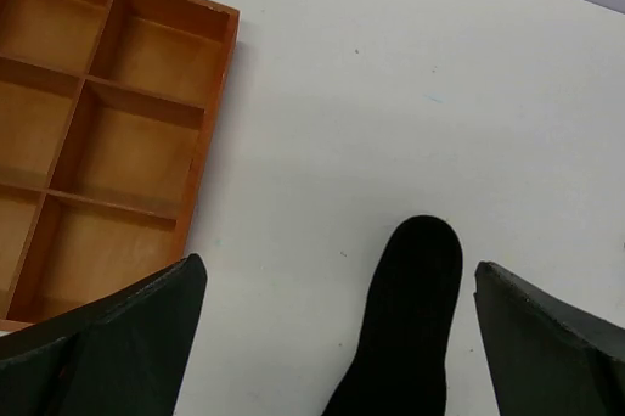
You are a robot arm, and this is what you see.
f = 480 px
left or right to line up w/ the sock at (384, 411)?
Right, as far as I can tell.
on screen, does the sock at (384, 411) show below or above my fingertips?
The sock at (384, 411) appears below the fingertips in the picture.
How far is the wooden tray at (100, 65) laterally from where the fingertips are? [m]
That's 0.187 m left.
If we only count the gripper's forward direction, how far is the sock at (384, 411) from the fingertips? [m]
About 0.041 m along the axis.
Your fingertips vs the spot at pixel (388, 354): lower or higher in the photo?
The fingertips are higher in the photo.
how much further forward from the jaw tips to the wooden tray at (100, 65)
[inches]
I'd say 8.8 in.
